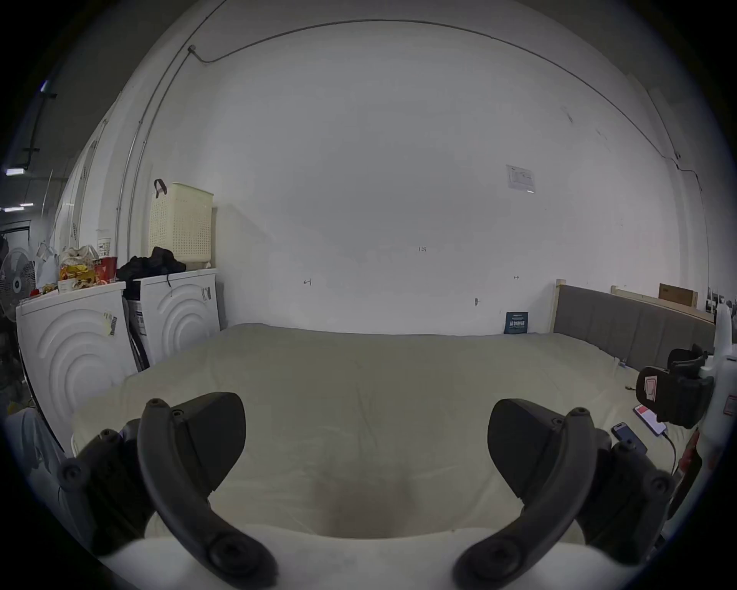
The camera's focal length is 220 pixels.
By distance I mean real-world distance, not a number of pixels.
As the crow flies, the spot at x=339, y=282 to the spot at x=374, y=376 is 0.639 meters.
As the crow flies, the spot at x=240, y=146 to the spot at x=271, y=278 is 1.006 meters.
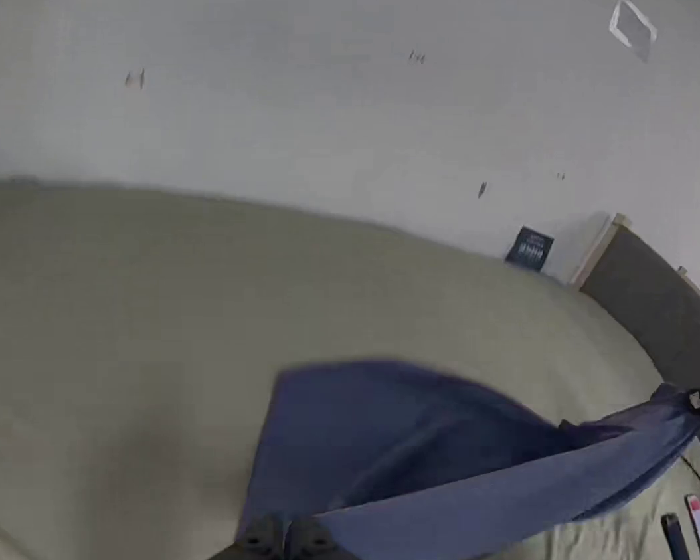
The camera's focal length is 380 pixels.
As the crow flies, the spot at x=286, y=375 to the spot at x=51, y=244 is 0.475 meters.
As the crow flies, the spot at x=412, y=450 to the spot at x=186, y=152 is 0.847 meters.
